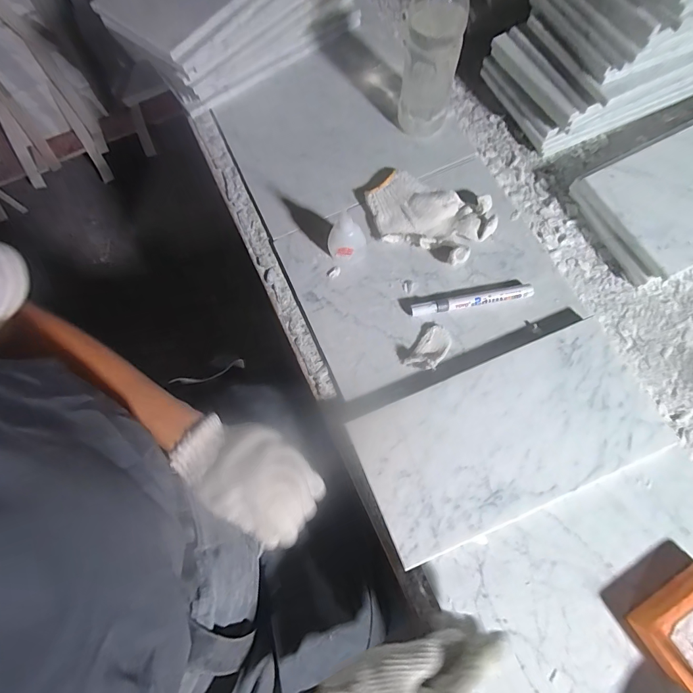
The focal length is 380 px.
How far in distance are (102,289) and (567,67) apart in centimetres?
157.1

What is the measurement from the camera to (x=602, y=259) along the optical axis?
48.7 centimetres

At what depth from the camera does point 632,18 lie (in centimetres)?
39.1

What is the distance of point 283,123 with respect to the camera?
55.9cm

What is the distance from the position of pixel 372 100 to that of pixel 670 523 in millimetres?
637

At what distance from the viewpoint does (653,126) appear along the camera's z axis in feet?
1.792

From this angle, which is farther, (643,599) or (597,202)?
(597,202)

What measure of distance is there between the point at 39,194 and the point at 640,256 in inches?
70.15

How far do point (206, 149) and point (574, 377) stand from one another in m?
0.576

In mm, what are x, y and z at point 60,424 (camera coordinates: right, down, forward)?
(-160, 44, 215)

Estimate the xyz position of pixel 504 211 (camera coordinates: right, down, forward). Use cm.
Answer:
(20.5, -17.5, 49.8)

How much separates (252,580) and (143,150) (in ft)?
5.019

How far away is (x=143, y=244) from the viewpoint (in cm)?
150.9

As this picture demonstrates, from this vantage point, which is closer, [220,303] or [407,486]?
[407,486]

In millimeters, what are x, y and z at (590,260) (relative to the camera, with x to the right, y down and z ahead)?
(309, -109, 487)

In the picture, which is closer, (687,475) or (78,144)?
(687,475)

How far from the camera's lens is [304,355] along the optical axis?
0.468m

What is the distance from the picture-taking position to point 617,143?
1.764ft

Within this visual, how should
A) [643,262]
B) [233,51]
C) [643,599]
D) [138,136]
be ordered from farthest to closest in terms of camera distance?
[138,136] → [233,51] → [643,262] → [643,599]

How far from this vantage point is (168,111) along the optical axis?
1.349 m

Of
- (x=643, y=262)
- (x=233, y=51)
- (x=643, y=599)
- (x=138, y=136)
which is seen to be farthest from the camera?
(x=138, y=136)

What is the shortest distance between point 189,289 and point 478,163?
1.328 m

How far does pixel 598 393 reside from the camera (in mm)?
410
